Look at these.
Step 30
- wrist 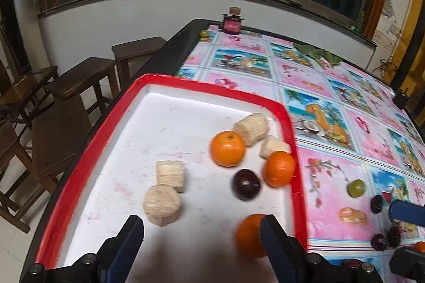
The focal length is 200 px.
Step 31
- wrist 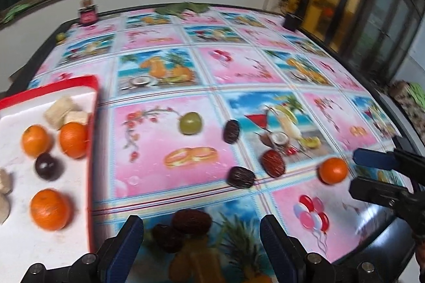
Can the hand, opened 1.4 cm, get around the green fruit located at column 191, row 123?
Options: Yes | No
No
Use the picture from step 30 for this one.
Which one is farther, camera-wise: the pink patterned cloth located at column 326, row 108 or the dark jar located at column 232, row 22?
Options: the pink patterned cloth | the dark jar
the dark jar
